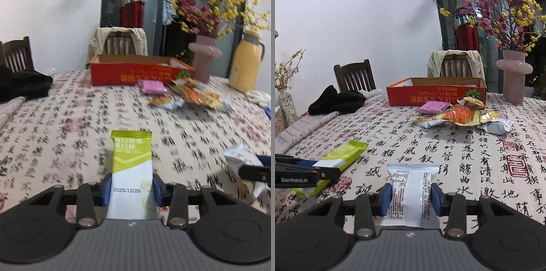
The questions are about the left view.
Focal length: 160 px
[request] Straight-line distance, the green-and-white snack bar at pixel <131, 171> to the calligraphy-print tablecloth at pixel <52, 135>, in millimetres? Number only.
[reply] 166
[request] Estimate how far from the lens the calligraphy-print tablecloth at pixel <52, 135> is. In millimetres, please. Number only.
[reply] 235
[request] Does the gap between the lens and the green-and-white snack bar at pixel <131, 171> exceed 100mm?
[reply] yes
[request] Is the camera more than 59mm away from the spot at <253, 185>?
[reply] yes
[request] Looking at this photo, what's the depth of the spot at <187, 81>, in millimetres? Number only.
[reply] 405
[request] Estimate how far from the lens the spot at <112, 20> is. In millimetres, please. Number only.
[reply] 1512
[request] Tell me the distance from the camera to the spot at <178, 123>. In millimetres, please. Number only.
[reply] 293
